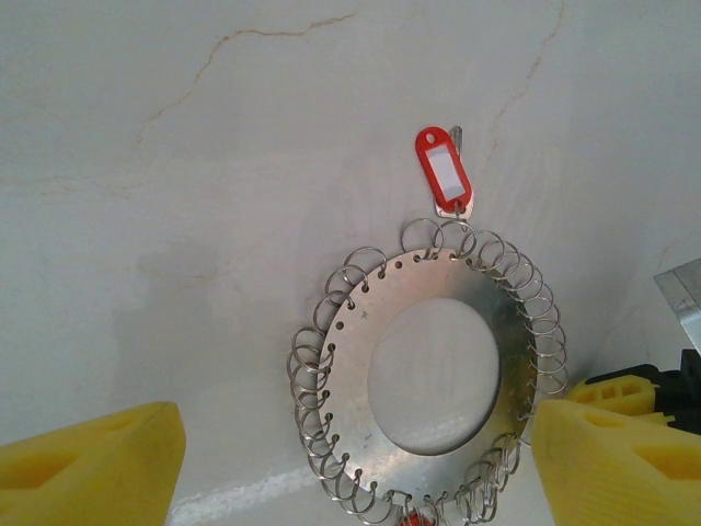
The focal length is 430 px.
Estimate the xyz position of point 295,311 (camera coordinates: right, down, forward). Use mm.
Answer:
(-27, 24, 210)

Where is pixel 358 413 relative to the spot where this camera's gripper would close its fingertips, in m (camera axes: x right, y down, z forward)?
(0.002, 0.043, 0.128)

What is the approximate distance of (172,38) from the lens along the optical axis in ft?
0.625

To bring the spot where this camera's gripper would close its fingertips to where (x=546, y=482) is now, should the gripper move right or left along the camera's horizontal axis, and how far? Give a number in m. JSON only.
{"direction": "right", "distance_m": 0.039}

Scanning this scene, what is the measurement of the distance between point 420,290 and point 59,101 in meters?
0.187

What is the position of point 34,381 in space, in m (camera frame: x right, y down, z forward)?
(-0.128, 0.048, 0.172)

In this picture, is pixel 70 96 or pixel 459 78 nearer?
pixel 70 96

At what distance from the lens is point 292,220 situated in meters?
0.210

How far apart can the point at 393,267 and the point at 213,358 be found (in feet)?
0.329

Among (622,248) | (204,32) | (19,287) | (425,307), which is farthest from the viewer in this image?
(622,248)

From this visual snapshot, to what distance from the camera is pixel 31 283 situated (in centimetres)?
17.1

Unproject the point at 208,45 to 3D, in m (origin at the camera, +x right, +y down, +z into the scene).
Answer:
(-0.065, -0.100, 0.196)

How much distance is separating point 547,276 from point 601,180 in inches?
3.16

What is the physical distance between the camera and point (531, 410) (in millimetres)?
261

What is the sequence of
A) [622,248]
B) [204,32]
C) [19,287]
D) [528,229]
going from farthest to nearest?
[622,248], [528,229], [204,32], [19,287]

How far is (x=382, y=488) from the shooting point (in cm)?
22.5

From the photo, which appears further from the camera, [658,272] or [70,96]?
[658,272]

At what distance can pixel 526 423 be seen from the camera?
258mm

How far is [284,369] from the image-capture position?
0.683 ft

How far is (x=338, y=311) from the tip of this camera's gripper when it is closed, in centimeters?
12.5

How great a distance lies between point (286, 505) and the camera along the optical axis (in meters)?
0.208

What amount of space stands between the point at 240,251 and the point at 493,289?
14.5cm

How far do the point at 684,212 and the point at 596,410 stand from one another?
1.026ft

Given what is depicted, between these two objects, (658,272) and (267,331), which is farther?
(658,272)

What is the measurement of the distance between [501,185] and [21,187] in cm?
23.7

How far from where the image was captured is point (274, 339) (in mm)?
206

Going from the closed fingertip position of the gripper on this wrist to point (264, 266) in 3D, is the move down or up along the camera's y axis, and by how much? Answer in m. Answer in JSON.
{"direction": "up", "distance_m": 0.033}
